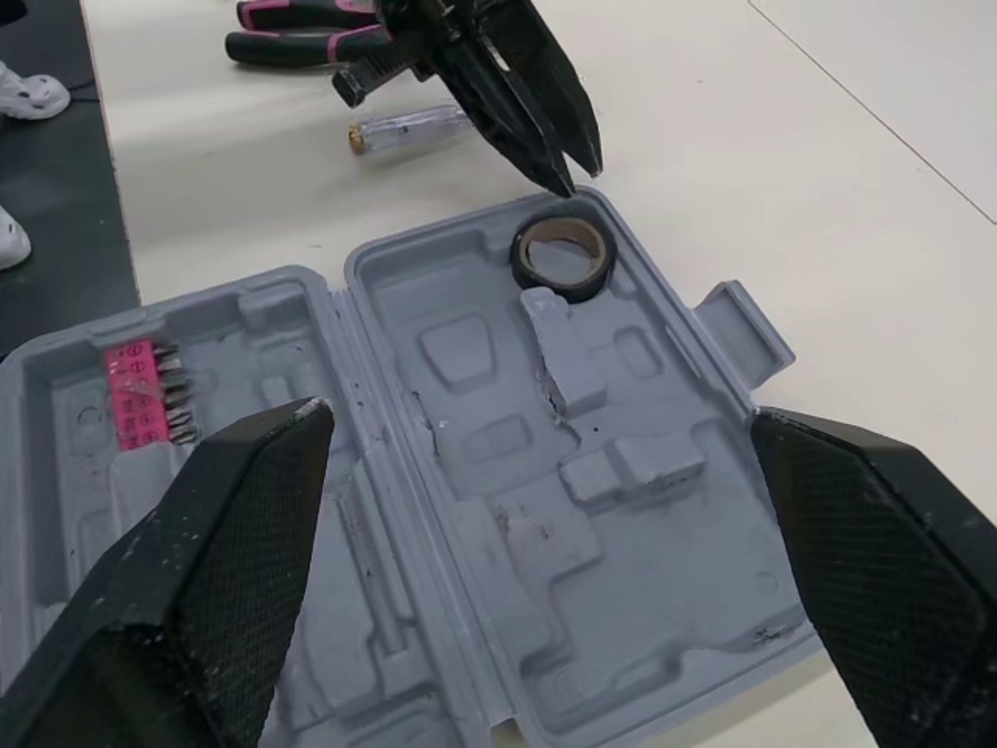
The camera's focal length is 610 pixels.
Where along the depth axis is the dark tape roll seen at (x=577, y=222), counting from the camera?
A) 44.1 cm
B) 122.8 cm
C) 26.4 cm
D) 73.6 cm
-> C
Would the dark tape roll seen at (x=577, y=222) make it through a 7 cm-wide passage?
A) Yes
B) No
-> A
